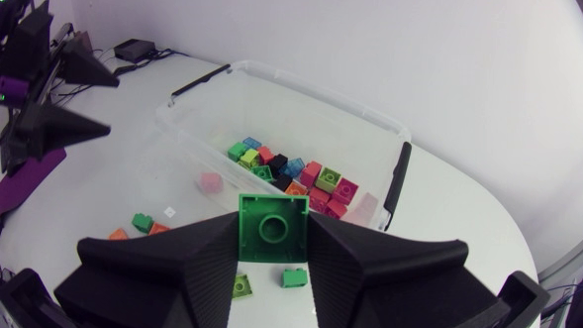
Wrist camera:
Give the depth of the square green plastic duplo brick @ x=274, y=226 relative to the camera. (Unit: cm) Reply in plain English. About 9.9 centimetres from the camera.
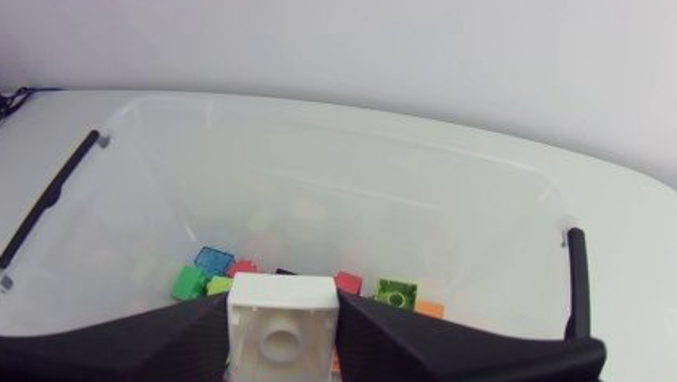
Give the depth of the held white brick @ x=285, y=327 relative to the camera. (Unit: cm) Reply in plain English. About 9.4 centimetres from the camera.
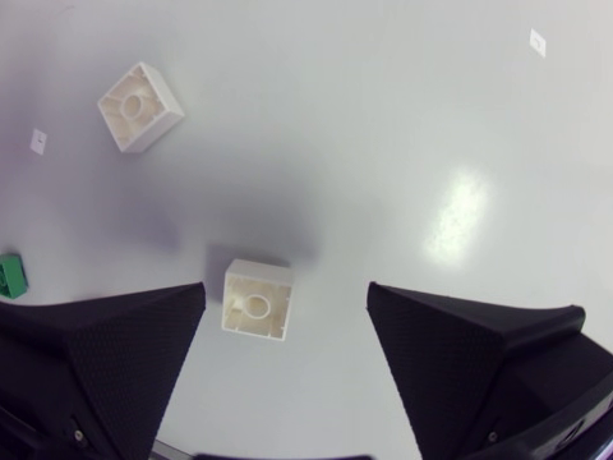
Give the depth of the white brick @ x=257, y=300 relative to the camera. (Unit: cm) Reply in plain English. About 13.1 centimetres from the camera.
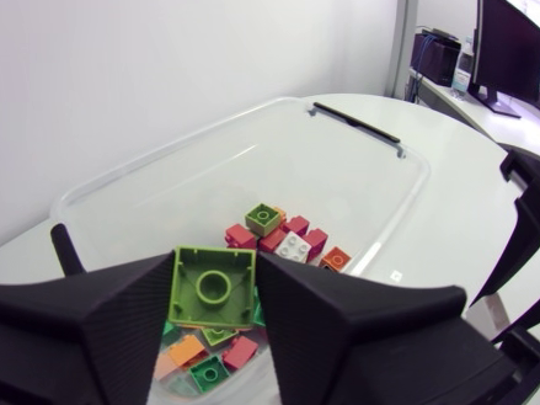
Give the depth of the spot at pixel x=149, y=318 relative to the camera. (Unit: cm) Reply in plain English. About 6.8 centimetres from the camera.
